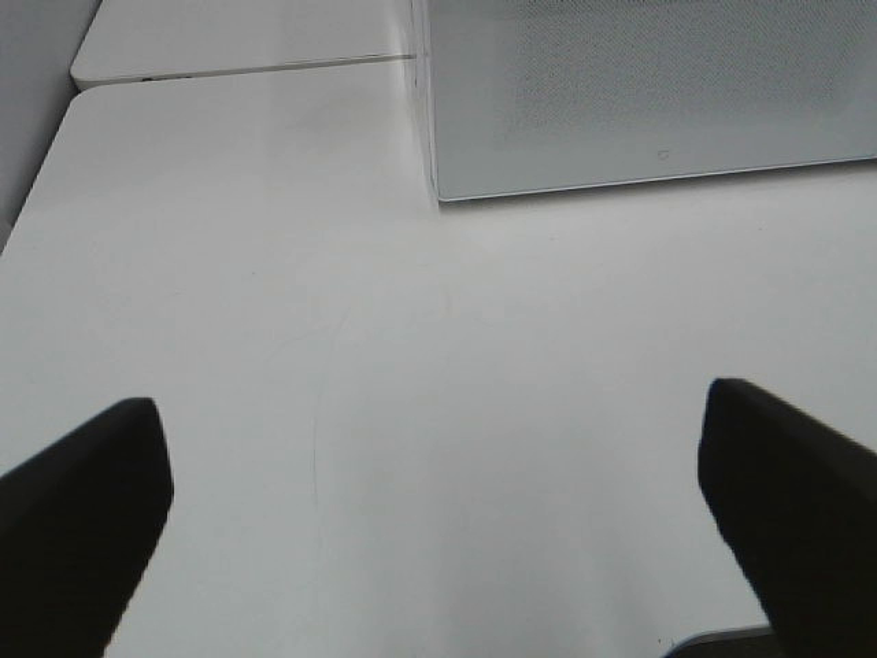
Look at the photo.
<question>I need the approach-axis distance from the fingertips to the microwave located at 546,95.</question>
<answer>15.0 inches or so.</answer>
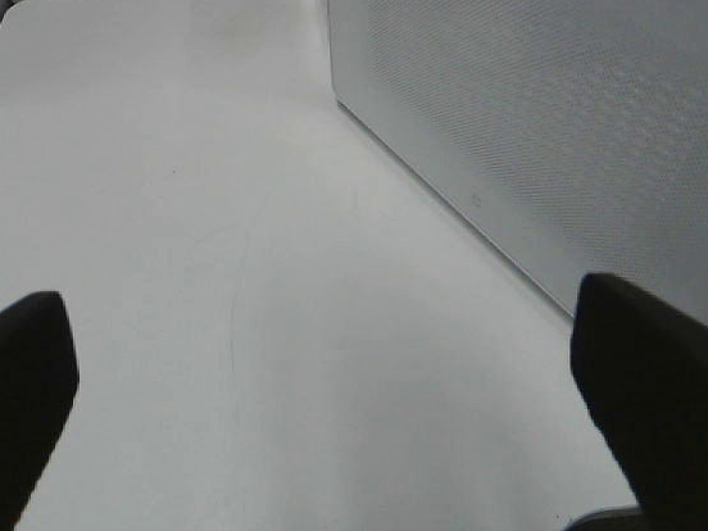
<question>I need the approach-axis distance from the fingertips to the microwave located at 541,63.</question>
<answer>8.7 inches or so.</answer>
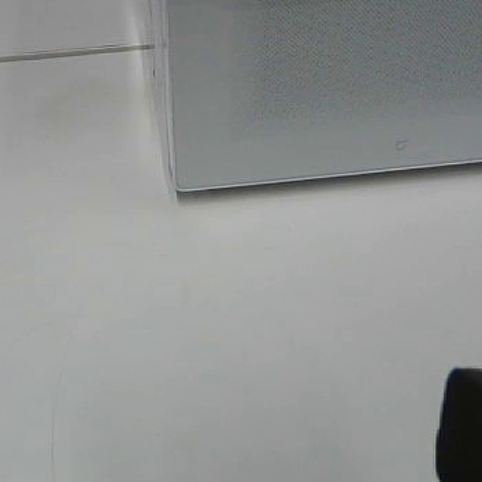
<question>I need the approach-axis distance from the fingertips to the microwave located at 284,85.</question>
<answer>15.0 inches or so.</answer>
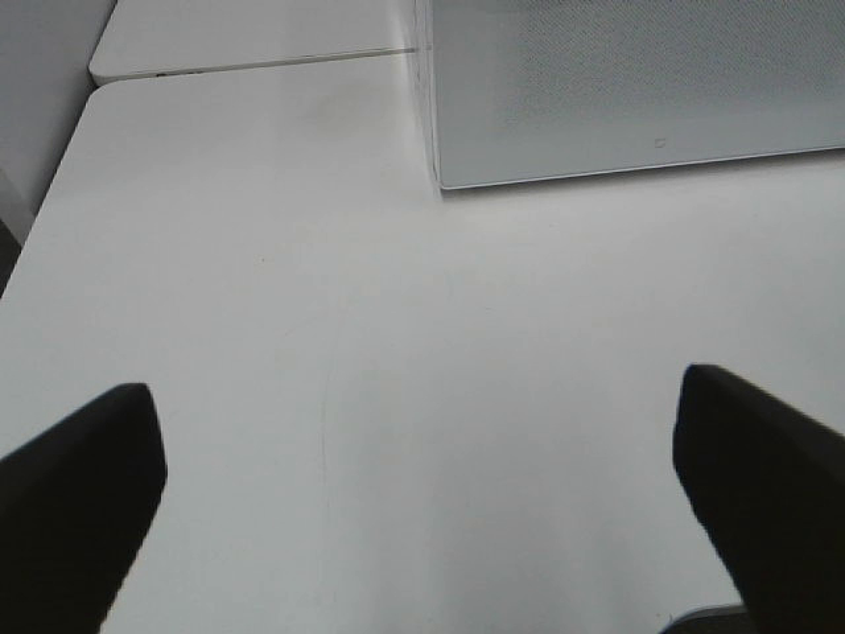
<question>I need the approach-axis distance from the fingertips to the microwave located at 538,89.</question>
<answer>15.0 inches or so.</answer>
